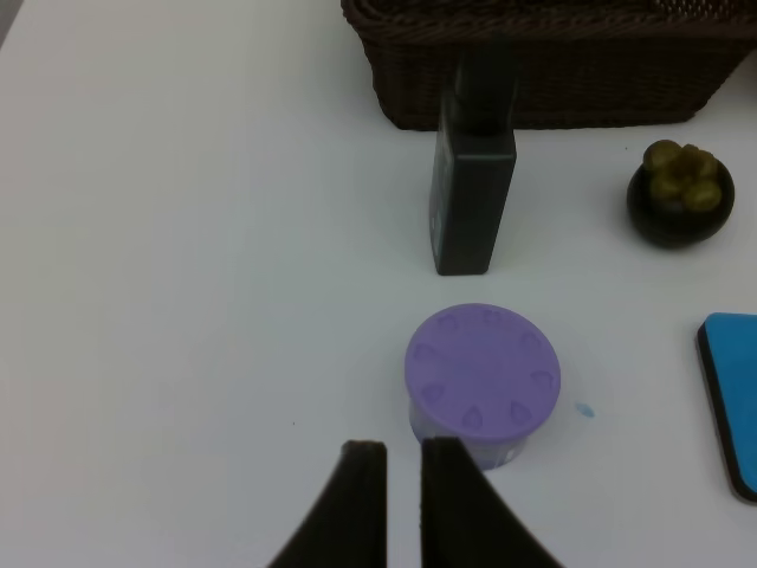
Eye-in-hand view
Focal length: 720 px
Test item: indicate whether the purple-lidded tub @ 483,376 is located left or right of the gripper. right
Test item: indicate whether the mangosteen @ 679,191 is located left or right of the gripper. right
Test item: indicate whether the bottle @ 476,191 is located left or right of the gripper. right
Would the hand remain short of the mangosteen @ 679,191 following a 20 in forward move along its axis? no
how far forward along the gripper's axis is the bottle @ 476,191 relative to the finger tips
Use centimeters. 27.2 cm
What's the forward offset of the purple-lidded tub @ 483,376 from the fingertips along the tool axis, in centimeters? 20.1 cm
